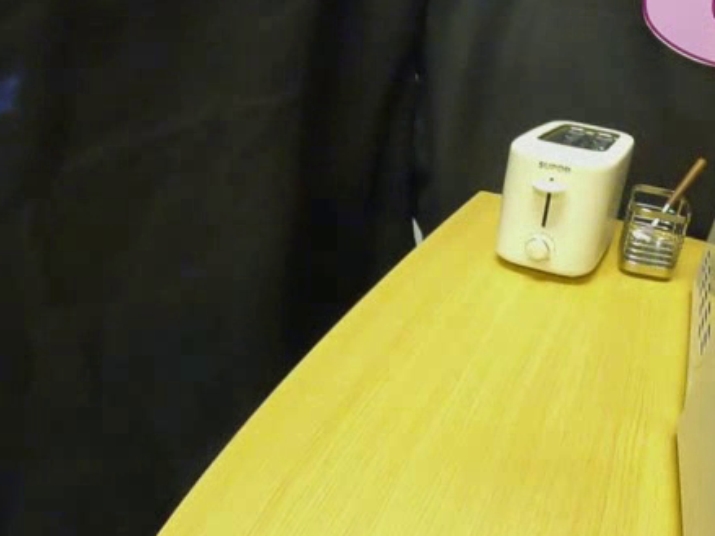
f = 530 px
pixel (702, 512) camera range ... 0.220 m
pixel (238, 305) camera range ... 0.554 m
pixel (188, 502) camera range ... 0.320 m
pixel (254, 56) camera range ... 0.491 m
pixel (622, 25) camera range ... 0.614 m
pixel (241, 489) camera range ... 0.327 m
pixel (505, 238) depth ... 0.575 m
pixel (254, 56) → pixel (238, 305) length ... 0.286 m
